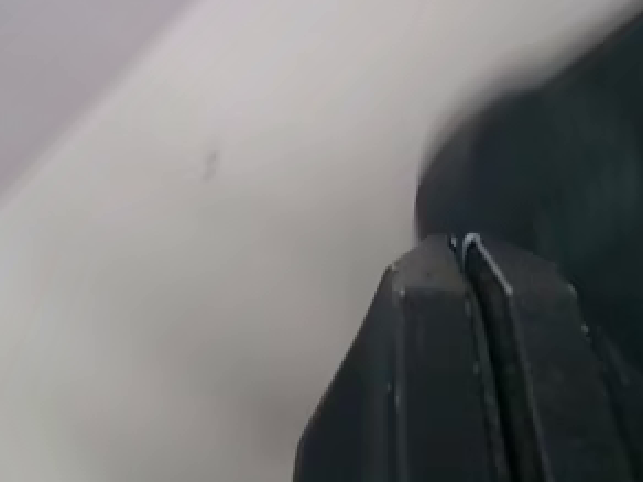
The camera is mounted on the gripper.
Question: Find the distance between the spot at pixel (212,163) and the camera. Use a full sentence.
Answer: The distance from the camera to the spot at pixel (212,163) comes out to 19.0 centimetres.

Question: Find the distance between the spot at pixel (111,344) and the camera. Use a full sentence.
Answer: The distance from the camera to the spot at pixel (111,344) comes out to 17.8 centimetres.

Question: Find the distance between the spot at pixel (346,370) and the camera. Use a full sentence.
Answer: The distance from the camera to the spot at pixel (346,370) comes out to 7.3 centimetres.

